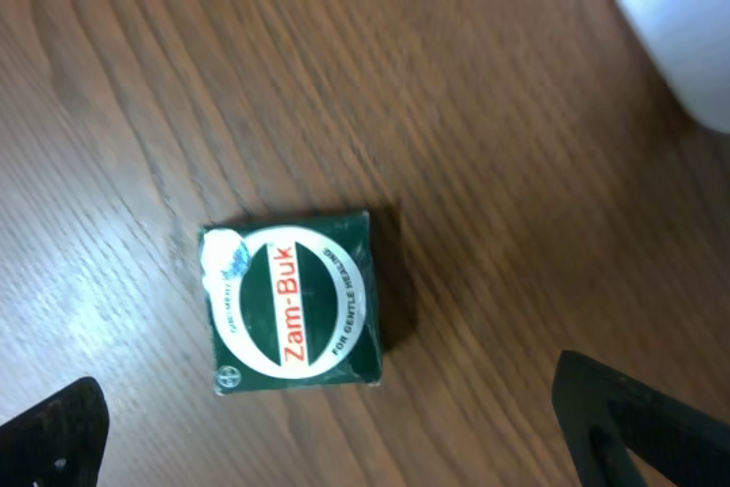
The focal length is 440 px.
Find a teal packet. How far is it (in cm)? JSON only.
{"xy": [287, 272], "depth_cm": 15.4}
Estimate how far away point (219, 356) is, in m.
0.158
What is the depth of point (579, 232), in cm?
17.7
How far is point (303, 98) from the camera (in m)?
0.177
